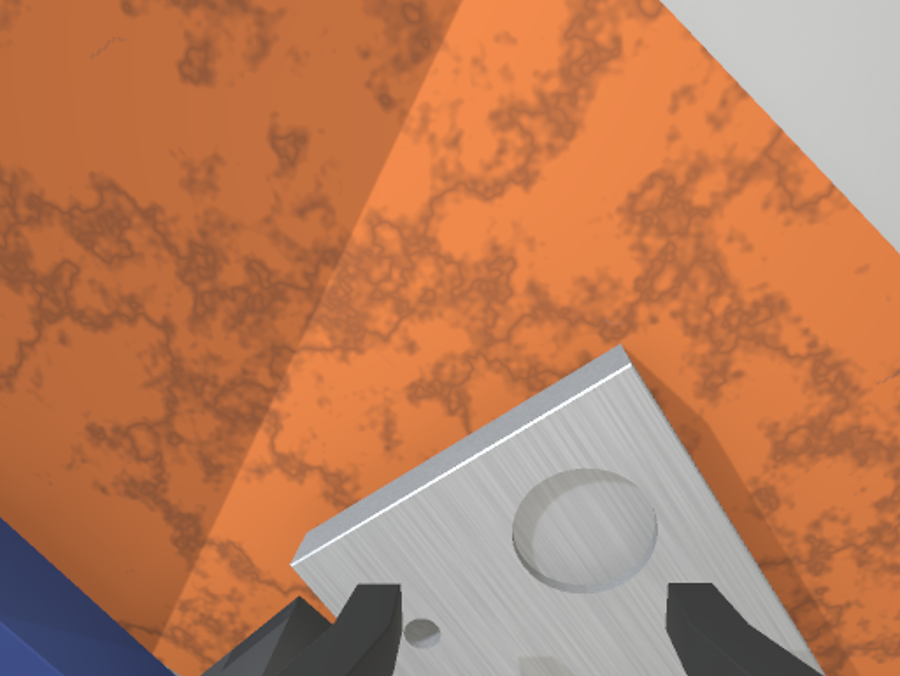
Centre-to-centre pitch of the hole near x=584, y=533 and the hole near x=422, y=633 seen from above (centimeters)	5.4
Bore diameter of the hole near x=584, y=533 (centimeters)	3.7
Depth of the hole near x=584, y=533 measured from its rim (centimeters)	0.4
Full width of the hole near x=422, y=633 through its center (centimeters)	1.0
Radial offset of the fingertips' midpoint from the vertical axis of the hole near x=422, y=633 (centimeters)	4.1
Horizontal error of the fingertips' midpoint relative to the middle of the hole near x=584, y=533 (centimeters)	1.4
